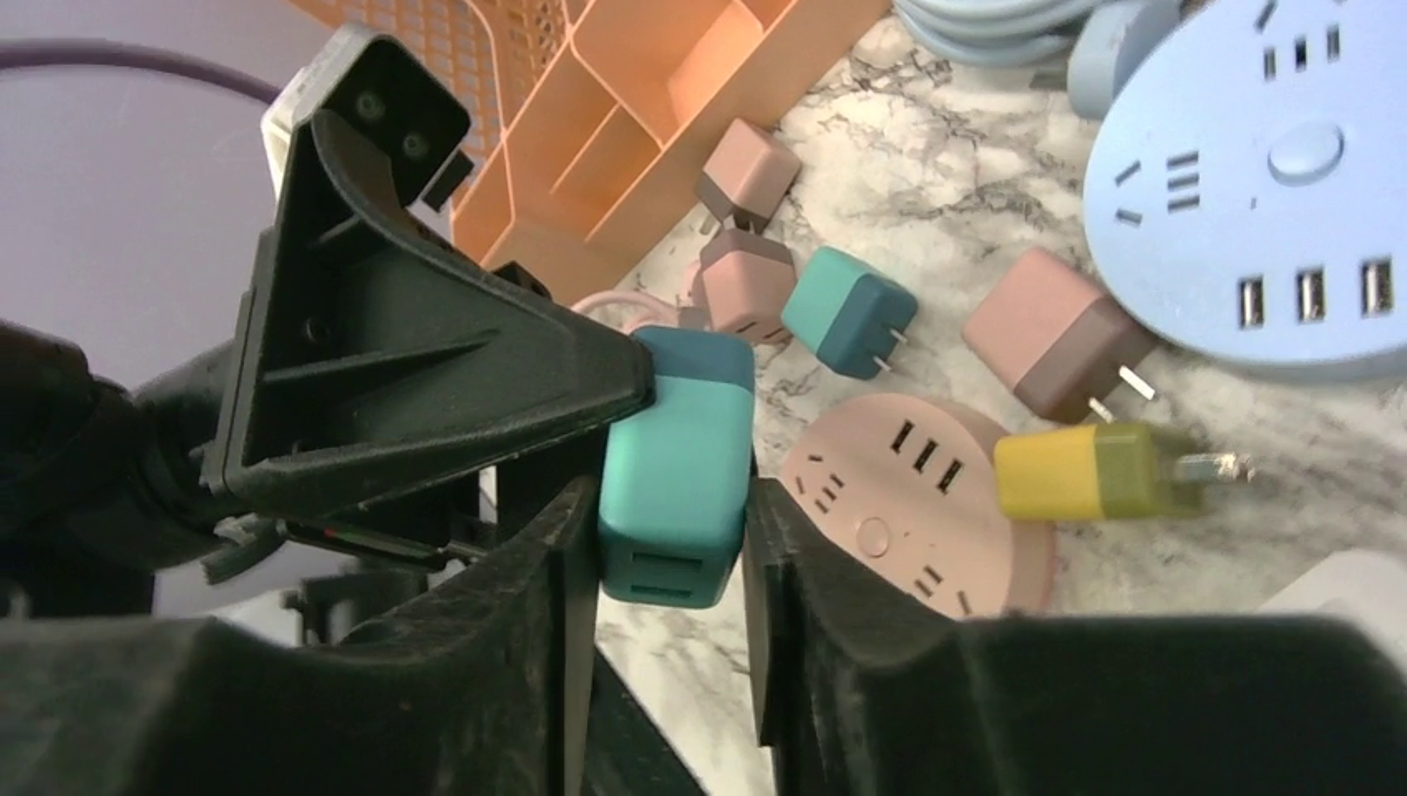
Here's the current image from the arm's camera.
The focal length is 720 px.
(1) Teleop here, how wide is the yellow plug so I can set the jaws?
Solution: 2.5 centimetres.
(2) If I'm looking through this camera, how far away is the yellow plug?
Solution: 19.4 centimetres.
